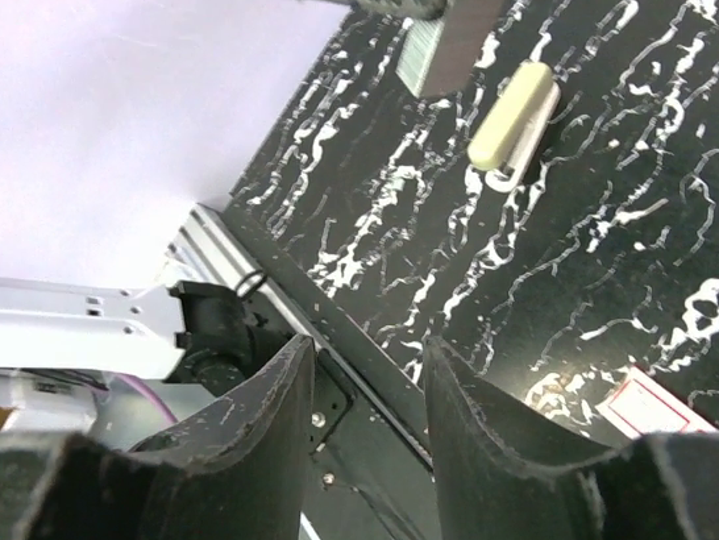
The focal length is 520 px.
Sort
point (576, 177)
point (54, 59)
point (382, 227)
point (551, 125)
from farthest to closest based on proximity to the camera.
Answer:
point (54, 59) > point (382, 227) > point (551, 125) > point (576, 177)

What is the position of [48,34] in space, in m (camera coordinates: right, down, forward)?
(-0.323, -0.244, 0.548)

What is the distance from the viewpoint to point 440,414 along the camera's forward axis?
4.38 inches

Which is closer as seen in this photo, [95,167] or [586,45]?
[586,45]

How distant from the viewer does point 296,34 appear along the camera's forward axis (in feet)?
2.242

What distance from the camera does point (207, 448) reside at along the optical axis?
7.2 centimetres

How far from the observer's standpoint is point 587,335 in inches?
14.77

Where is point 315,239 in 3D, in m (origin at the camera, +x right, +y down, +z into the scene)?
(-0.049, -0.034, 0.580)

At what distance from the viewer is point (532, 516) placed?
5.2 cm

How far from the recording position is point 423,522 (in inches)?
16.00

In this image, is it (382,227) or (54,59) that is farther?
(54,59)

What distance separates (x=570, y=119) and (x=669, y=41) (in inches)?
3.60

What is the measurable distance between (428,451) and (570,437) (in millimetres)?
375

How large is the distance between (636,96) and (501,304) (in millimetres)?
199

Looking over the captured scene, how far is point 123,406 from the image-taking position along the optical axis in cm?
69.9

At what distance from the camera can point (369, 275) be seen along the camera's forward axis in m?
0.518

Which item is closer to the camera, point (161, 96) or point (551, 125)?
point (551, 125)

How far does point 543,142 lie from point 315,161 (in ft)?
0.903

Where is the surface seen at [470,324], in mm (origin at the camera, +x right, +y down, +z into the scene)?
(95, 46, 435)

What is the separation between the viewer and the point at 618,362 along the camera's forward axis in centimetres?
35.7

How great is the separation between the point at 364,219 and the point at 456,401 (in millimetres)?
457

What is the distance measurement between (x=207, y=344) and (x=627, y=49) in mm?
424

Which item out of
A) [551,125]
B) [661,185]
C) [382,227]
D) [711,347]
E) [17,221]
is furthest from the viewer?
[17,221]
